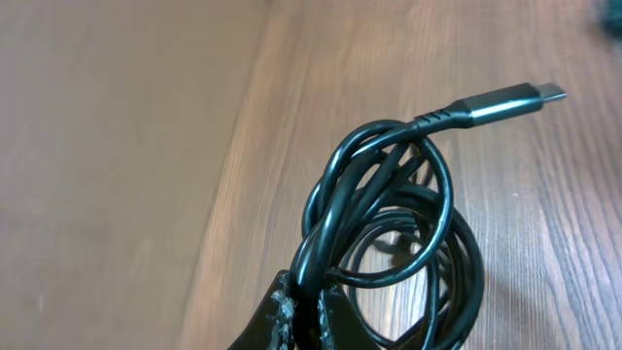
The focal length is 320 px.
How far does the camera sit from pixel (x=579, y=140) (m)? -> Roughly 0.344 metres.
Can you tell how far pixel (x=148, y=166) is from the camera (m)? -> I'd estimate 0.535 metres.
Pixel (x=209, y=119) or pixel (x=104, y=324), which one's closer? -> Looks like pixel (x=104, y=324).
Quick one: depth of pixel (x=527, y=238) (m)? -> About 0.336 metres.
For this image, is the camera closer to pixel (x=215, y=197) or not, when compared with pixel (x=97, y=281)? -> no
